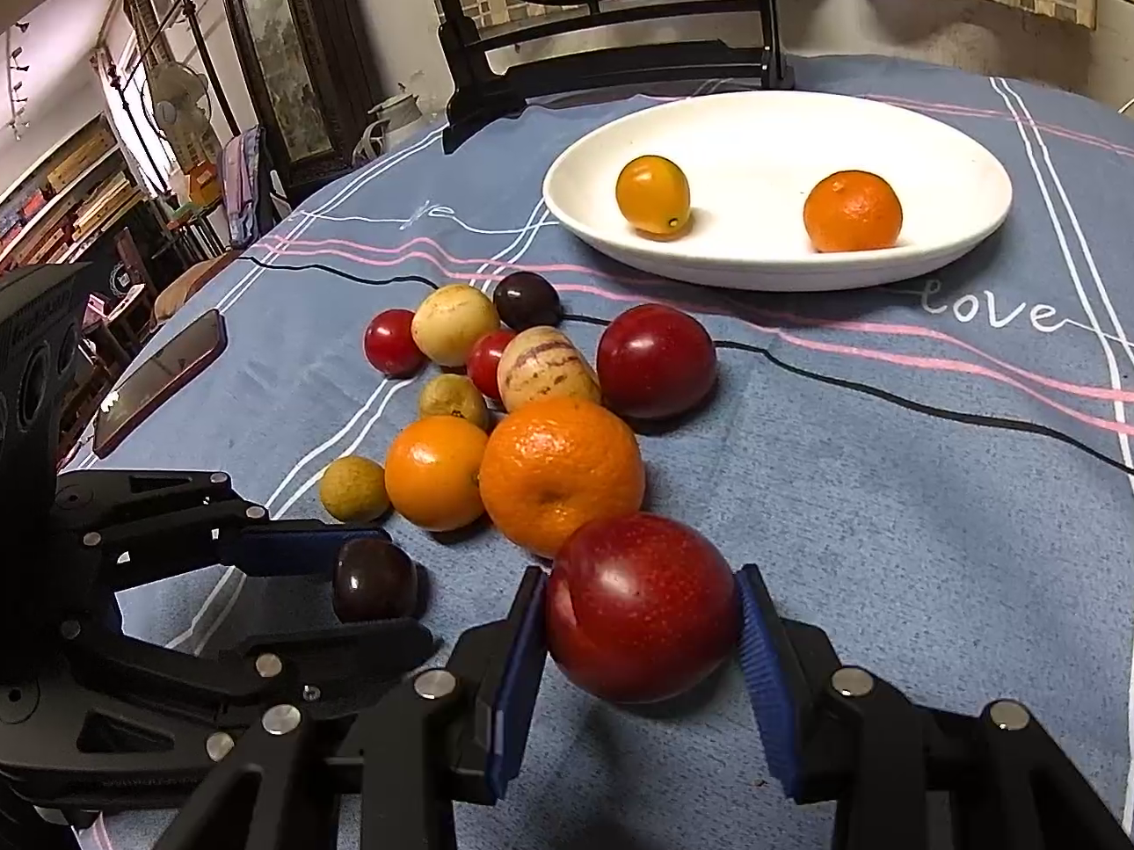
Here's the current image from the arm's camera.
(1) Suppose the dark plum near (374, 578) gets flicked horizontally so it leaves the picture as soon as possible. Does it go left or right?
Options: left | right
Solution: left
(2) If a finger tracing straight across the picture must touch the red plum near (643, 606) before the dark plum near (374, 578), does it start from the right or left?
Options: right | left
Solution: right
